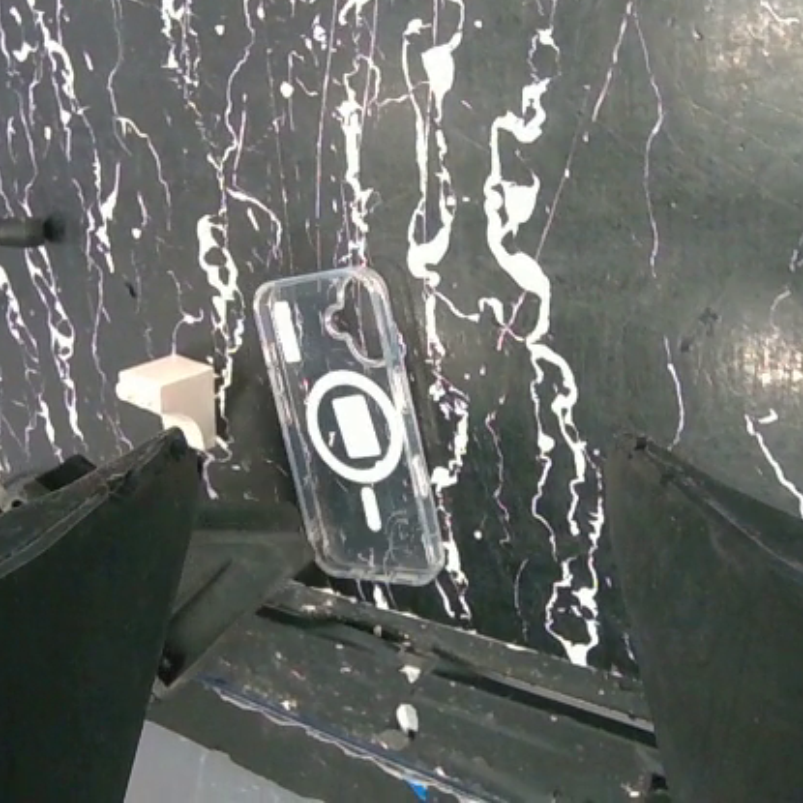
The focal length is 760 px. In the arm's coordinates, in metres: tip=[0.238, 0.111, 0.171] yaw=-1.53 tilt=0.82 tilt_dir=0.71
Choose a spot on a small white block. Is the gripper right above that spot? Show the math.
Small white block: pixel (165, 393)
Spot straight below the gripper: (643, 311)
Error right in the image ≈ -0.229 m
Error up in the image ≈ -0.066 m
Image right, in the arm's axes = (cos(yaw), sin(yaw)) = (cos(-1.53), sin(-1.53)) = (0.041, -0.999)
Image up, in the arm's axes = (-sin(yaw), cos(yaw)) = (0.999, 0.041)
Move = error right · image right + error up · image up = -0.229 · (0.041, -0.999) + (-0.066) · (0.999, 0.041) = (-0.075, 0.226) m
Target = tip + move = (0.238, 0.111) + (-0.075, 0.226) = (0.163, 0.337) m
Length of the move = √((-0.075)² + 0.226²) = 0.238 m
Lined up (within 0.02 m)? 0.238 ≥ 0.02, so no
